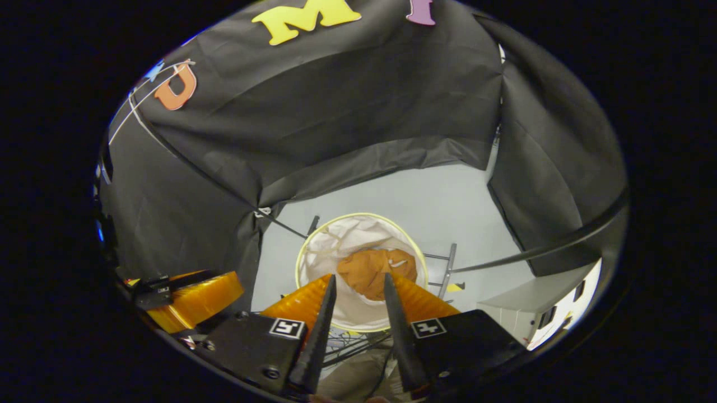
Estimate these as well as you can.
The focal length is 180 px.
> How far from the camera would you say the spot at pixel (237, 176) is?
653 millimetres or so.
> Next, the distance between the spot at pixel (250, 148) and the spot at pixel (303, 145).
Straight line: 233 millimetres.
> Which one is more in the foreground, the spot at pixel (203, 162) or the spot at pixel (256, 166)?
The spot at pixel (203, 162) is nearer.
> does the spot at pixel (303, 145) sit closer to the lens than the spot at pixel (425, 329) does
no
> In terms of depth, which comes first from the camera: the spot at pixel (278, 195) or the spot at pixel (250, 148)?
The spot at pixel (250, 148) is nearer the lens.
> Quick check: how far is the spot at pixel (203, 162) from the spot at pixel (278, 195)?
It's about 431 millimetres.
> Find the real distance, not the image one, between the spot at pixel (425, 329) and the spot at pixel (237, 176).
It comes to 839 millimetres.
